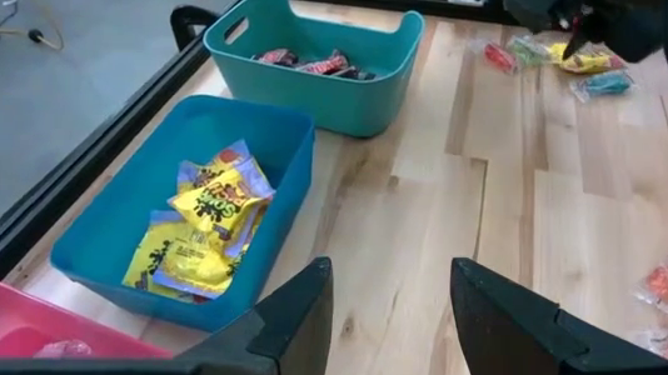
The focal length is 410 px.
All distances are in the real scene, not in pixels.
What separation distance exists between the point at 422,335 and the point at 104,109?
2.022 m

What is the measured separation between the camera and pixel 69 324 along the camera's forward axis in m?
0.246

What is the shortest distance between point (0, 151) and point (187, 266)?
1941 mm

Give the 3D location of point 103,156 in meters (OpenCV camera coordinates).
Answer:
(-0.224, -0.029, 0.407)

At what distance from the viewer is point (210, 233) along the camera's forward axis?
0.298 metres

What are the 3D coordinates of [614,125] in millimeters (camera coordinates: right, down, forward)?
(296, -65, 411)

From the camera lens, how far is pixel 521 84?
0.465m

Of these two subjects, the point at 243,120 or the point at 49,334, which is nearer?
the point at 49,334

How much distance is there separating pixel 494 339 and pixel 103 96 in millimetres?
2251

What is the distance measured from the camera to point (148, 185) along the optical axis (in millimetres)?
338

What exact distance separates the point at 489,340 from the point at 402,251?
250mm

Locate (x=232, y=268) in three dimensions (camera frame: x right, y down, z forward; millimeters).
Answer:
(-74, 59, 299)

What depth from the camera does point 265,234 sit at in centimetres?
28.1

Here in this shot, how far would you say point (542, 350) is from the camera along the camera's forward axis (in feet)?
0.198

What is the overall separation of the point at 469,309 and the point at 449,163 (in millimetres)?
314

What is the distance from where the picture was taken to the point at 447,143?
40.6 cm

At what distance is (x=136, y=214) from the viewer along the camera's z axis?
0.330 m

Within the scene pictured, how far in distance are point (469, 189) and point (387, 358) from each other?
0.172 metres

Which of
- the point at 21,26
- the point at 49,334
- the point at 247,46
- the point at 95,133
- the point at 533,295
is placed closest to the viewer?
the point at 533,295

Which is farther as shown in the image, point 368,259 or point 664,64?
point 664,64

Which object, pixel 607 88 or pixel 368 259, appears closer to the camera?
pixel 368 259

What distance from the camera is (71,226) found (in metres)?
0.275

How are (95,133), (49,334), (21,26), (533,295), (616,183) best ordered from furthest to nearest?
(21,26) > (95,133) > (616,183) > (49,334) > (533,295)
